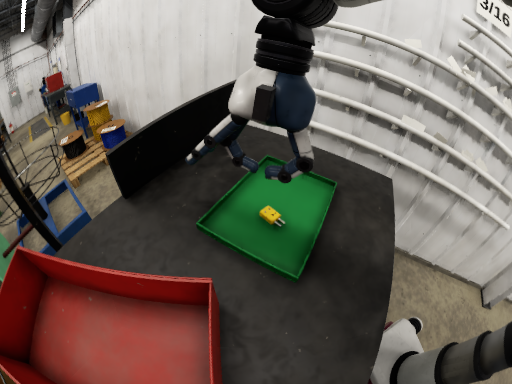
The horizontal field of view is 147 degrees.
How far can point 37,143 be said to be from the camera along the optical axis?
2422mm

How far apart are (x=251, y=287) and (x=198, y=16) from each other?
1742mm

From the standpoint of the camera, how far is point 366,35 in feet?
2.148

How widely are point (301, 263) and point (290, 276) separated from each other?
39mm

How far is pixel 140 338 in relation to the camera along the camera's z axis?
19.4cm

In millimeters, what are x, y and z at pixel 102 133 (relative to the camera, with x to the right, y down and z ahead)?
(-1839, -701, 1817)

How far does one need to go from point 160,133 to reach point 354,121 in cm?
109.5

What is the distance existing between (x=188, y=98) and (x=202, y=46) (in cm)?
52.0

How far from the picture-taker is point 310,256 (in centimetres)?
33.1

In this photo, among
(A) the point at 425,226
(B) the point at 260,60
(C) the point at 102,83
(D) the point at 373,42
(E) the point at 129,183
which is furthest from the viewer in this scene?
(C) the point at 102,83

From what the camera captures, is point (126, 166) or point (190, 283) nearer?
point (190, 283)

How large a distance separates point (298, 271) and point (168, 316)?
215 mm

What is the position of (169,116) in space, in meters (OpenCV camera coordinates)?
(-0.203, -0.177, 0.414)

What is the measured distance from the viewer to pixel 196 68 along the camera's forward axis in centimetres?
137.5

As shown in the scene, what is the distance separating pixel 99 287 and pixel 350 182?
23.63 inches

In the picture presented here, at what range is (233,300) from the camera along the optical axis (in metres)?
0.264

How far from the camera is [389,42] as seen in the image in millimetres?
612

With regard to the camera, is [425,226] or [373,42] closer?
[373,42]

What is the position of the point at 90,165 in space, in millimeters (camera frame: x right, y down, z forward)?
(-1934, -310, 1749)

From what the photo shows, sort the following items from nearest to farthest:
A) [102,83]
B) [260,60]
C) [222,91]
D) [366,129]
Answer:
1. [260,60]
2. [222,91]
3. [366,129]
4. [102,83]

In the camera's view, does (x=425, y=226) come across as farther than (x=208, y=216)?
Yes

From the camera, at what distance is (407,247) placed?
1.319 m

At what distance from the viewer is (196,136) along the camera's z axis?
0.533m
